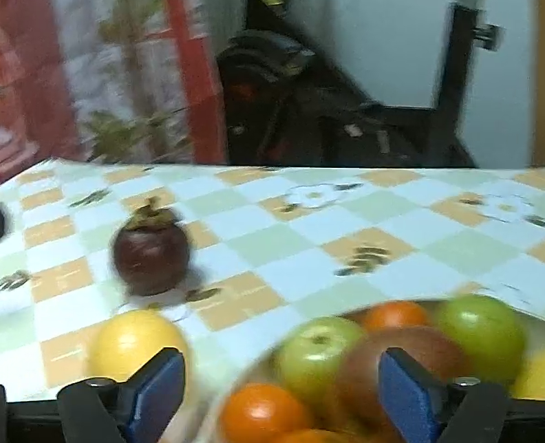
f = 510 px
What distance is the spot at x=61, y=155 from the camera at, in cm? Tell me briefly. The camera is separated from the spot at x=61, y=155 by 104.2 centimetres.
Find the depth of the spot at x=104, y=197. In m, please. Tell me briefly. Along the camera's viewing axis, the spot at x=104, y=197 is 0.546 metres out.
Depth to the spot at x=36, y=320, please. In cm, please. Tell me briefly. Seen from the camera, the spot at x=36, y=320 lies at a depth of 34.3 centimetres.
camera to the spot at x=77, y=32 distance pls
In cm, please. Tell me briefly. The spot at x=77, y=32 has a depth from the camera of 99.5 centimetres.
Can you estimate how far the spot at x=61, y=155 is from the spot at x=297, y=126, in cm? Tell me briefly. The 3D distance between the spot at x=297, y=126 and the spot at x=61, y=155 comes to 57.6 centimetres.
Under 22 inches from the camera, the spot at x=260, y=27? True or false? false
